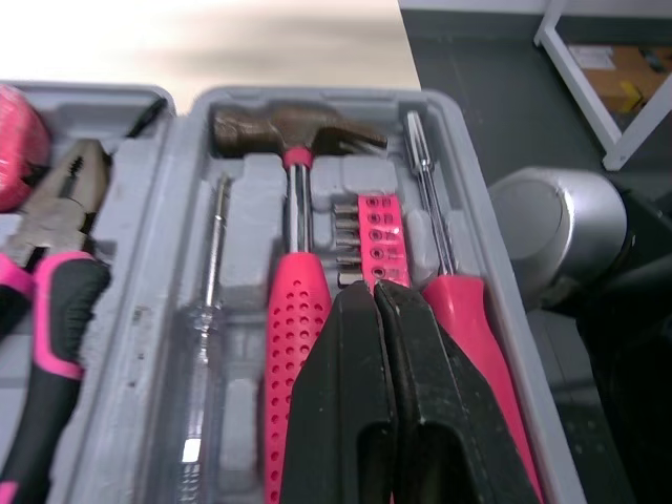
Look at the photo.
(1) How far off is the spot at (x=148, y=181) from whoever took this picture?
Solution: 14.9 cm.
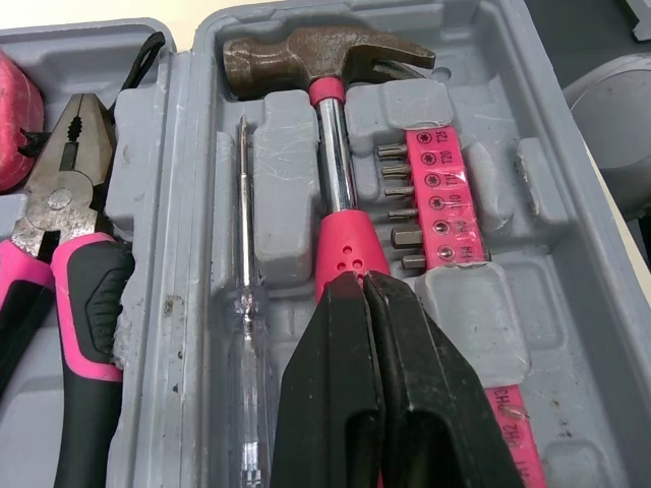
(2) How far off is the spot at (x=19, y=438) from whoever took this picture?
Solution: 10.4 cm.
